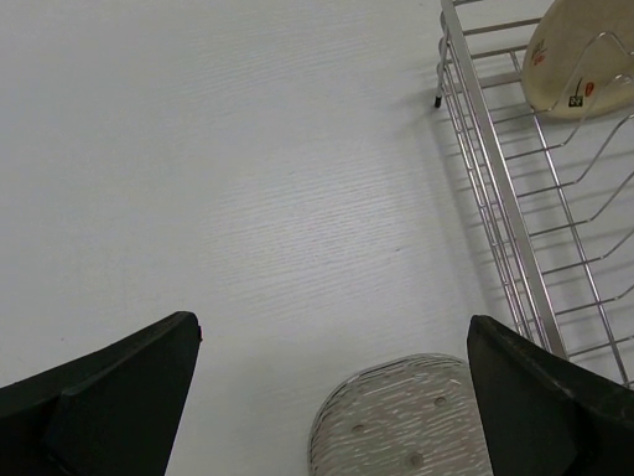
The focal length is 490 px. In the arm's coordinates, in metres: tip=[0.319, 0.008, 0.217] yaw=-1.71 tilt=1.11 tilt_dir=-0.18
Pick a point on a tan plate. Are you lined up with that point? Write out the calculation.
Tan plate: at (622, 30)
Going straight down, the gripper lands at: (317, 357)
Error right in the image ≈ 0.202 m
Error up in the image ≈ 0.218 m
Image right, in the arm's axes = (cos(yaw), sin(yaw)) = (cos(-1.71), sin(-1.71)) = (-0.139, -0.990)
Image up, in the arm's axes = (-sin(yaw), cos(yaw)) = (0.990, -0.139)
Move = error right × image right + error up × image up = 0.202 × (-0.139, -0.990) + 0.218 × (0.990, -0.139) = (0.188, -0.230) m
Goal = tip + move = (0.319, 0.008) + (0.188, -0.230) = (0.507, -0.222) m
Length of the move = √(0.188² + (-0.230)²) = 0.297 m
Lined up (within 0.02 m)? 0.297 ≥ 0.02, so no
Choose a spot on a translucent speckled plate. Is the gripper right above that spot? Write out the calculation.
Translucent speckled plate: at (399, 455)
Going straight down, the gripper lands at: (317, 357)
Error right in the image ≈ 0.058 m
Error up in the image ≈ -0.068 m
Image right, in the arm's axes = (cos(yaw), sin(yaw)) = (cos(-1.71), sin(-1.71)) = (-0.139, -0.990)
Image up, in the arm's axes = (-sin(yaw), cos(yaw)) = (0.990, -0.139)
Move = error right × image right + error up × image up = 0.058 × (-0.139, -0.990) + (-0.068) × (0.990, -0.139) = (-0.075, -0.048) m
Goal = tip + move = (0.319, 0.008) + (-0.075, -0.048) = (0.244, -0.040) m
Length of the move = √((-0.075)² + (-0.048)²) = 0.089 m
Lined up (within 0.02 m)? 0.089 ≥ 0.02, so no
